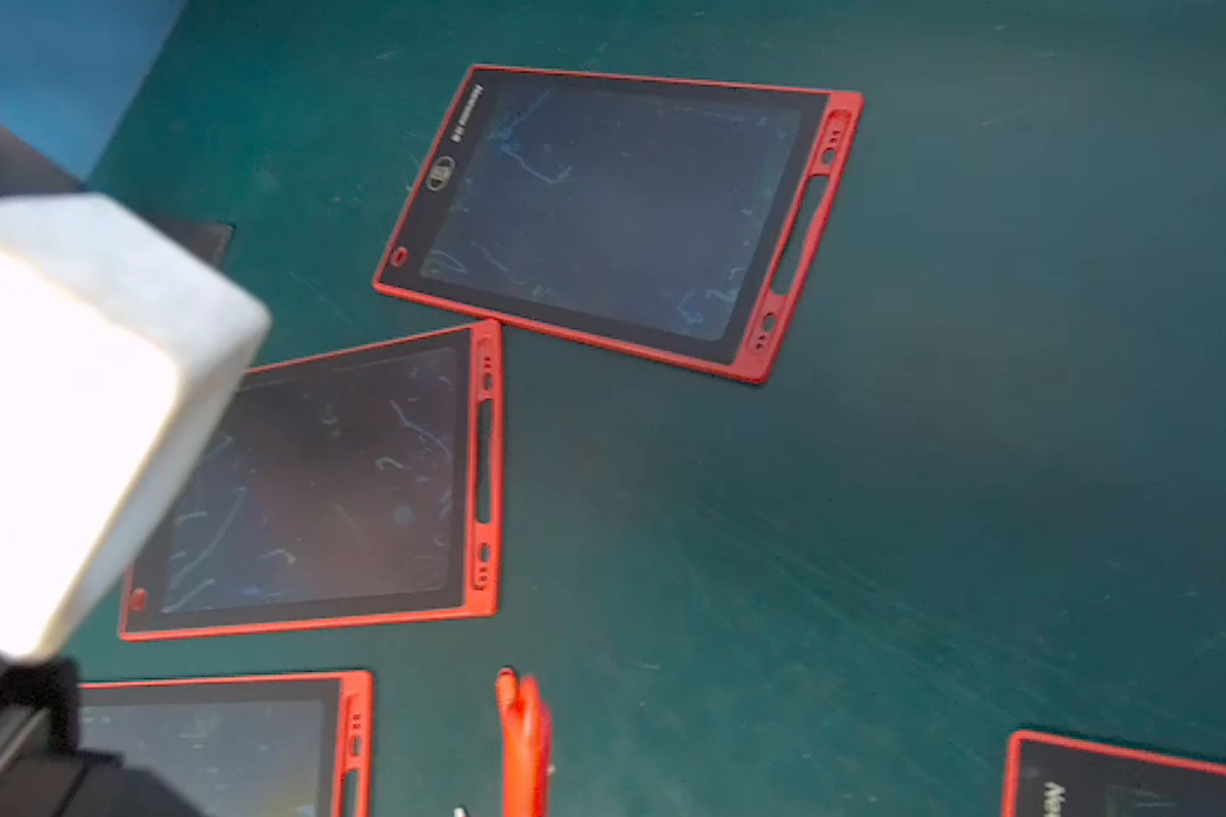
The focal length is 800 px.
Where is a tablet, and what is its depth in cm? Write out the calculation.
Location: (617, 210)
Opposite edges: (582, 340), (646, 78)
Size in the image = √((646 − 582)² + (340 − 78)²) = 270 px
Real size ≈ 14.5 cm
Distance from the camera = focal length × real size / size in the image = 800 × 14.5 / 270 = 43.0 cm
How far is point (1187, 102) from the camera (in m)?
0.331
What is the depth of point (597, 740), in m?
0.338
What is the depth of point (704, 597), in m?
0.341
